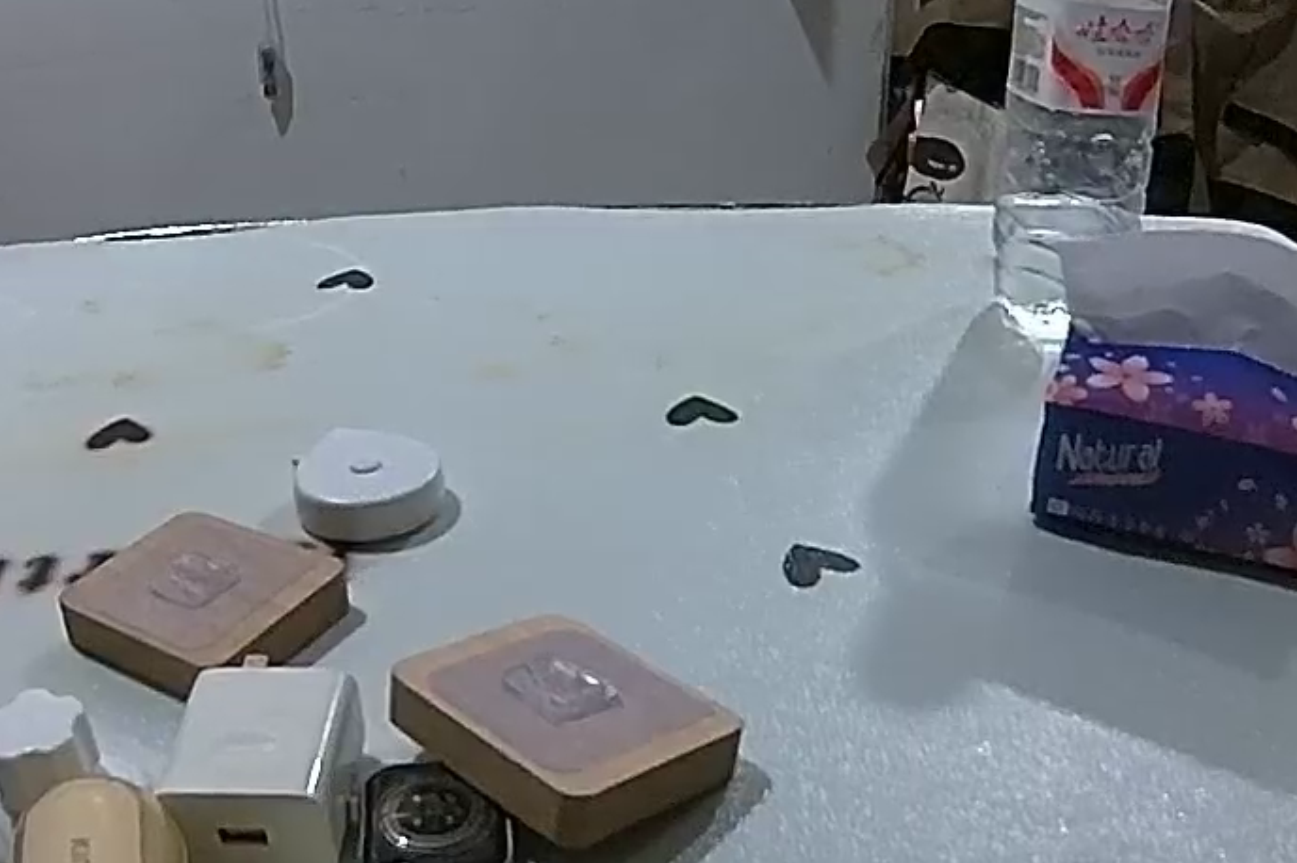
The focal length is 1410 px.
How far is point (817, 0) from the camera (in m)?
1.200
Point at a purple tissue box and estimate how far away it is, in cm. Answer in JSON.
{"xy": [1167, 443], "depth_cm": 43.3}
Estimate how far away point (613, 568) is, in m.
0.435
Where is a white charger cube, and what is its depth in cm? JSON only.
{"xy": [255, 792], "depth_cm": 30.3}
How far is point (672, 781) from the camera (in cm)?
33.4
